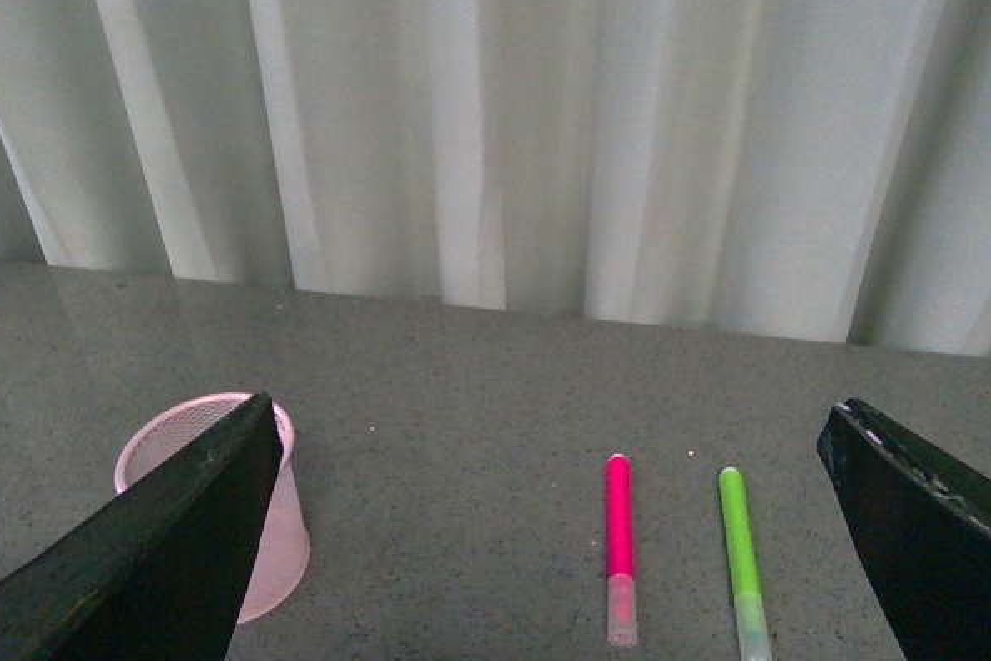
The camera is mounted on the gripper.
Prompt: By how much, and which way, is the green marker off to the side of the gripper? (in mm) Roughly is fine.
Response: Right 141 mm.

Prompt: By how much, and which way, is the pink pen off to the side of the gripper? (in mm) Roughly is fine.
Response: Right 81 mm.

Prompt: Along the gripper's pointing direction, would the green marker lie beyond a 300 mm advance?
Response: No.

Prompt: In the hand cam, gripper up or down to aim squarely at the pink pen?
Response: Down.

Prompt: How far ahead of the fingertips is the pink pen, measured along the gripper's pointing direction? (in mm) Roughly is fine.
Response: ~246 mm.

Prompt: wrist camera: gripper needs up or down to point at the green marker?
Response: Down.

